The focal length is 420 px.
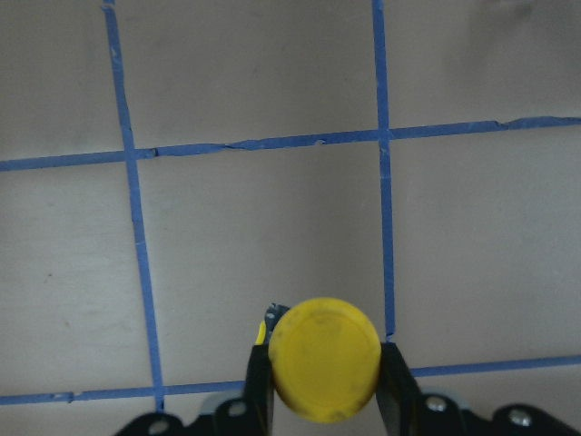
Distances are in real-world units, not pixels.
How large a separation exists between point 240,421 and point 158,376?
366 mm

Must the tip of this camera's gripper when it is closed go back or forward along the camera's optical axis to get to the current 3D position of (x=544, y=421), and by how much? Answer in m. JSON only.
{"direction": "back", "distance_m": 0.059}

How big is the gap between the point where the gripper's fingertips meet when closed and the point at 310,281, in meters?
0.256

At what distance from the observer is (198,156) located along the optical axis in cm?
39.7

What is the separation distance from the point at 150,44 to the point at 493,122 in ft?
1.053

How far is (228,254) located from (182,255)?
4.4cm

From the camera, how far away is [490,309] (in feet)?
1.377

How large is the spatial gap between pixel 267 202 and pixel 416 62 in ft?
0.611

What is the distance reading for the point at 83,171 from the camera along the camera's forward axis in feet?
1.310

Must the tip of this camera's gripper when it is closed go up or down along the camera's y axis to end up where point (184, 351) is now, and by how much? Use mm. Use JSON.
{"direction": "down", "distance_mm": 77}

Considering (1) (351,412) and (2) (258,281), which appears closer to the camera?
(1) (351,412)

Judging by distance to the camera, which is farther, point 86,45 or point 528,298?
point 528,298

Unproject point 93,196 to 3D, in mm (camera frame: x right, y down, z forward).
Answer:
(-190, -20, 403)

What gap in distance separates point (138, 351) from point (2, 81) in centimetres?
28.8

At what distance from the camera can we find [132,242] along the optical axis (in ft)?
1.346

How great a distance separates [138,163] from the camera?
398 mm

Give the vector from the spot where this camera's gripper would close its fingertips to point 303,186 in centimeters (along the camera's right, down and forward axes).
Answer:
(-0.1, -8.7, 24.1)

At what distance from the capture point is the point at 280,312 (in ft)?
0.740

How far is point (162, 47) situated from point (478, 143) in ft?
0.995

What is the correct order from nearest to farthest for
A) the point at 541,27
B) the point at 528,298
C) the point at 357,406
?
the point at 357,406 → the point at 541,27 → the point at 528,298

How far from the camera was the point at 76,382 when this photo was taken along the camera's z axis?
434 mm

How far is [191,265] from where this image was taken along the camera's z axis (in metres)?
0.414

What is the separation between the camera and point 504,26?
1.232 feet

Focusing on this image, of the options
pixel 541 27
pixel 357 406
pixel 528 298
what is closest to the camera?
pixel 357 406

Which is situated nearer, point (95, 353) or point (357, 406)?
point (357, 406)

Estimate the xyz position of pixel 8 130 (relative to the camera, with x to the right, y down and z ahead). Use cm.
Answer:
(-26.6, -8.2, 39.3)

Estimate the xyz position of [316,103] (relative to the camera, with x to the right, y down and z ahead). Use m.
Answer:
(0.022, -0.106, 0.388)
